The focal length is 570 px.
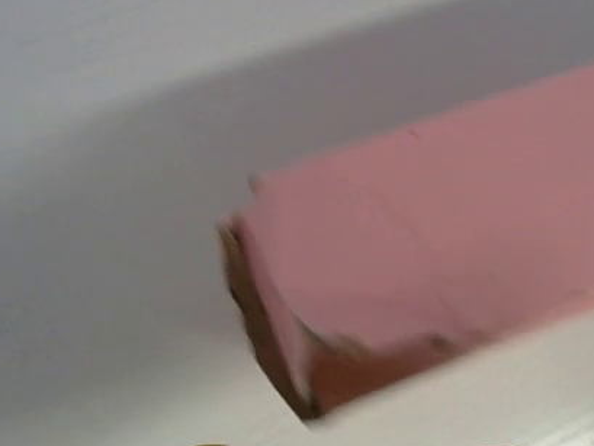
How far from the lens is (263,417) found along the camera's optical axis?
191mm

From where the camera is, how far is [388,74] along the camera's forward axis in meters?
0.21

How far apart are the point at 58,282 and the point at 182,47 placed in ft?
0.31

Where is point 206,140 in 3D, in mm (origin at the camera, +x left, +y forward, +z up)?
(31, 207, 29)

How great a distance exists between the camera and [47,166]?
20.4cm

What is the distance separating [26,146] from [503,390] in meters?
0.19

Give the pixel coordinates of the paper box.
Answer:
(523, 241)

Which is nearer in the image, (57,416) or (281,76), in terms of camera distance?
(57,416)

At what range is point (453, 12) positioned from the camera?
21.8 cm

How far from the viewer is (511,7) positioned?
0.720ft

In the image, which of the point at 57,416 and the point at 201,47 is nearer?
the point at 57,416

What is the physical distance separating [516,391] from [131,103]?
0.17m

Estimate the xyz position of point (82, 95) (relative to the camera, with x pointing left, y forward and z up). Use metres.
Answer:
(0.075, 0.209, 0.044)

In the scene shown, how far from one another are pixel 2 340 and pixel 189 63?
0.375 ft

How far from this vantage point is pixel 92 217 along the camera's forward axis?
0.660 feet

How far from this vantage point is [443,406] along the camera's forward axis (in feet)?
0.63

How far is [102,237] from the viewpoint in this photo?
20.0 cm
